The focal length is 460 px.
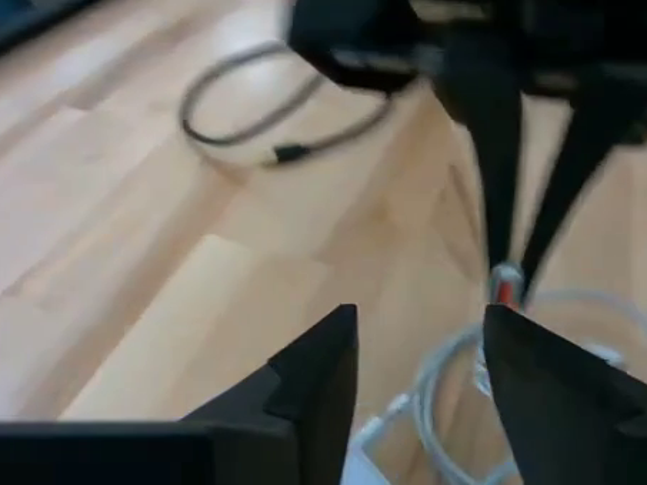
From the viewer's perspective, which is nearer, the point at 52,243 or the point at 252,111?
the point at 52,243

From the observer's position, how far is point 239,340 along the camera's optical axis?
273 mm

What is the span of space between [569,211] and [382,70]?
102 millimetres

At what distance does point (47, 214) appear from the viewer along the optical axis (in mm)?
357

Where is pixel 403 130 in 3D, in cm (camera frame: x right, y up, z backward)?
(7.0, 9.6, -39.2)

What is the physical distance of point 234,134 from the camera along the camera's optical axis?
40.6 cm

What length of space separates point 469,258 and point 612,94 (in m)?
0.18

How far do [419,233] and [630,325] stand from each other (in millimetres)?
142

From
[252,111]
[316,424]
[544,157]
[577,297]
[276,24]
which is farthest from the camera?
[276,24]

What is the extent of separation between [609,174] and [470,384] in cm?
21.7

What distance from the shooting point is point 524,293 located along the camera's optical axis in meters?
0.15

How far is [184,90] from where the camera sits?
0.46 m

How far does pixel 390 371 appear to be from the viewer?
0.824 ft

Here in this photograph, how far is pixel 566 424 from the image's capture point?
6.4cm

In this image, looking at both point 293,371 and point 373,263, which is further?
point 373,263

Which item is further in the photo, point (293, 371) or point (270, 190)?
point (270, 190)

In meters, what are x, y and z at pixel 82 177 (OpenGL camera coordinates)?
(-0.185, 0.050, -0.383)

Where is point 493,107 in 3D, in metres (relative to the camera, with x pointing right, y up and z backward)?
(0.053, 0.042, -0.140)

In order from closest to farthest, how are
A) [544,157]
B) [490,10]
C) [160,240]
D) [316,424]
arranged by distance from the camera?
1. [316,424]
2. [490,10]
3. [160,240]
4. [544,157]

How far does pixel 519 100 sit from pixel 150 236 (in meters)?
0.27

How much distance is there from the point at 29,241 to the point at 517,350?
13.81 inches

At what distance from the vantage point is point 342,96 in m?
0.43

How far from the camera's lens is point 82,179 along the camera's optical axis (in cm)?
38.1
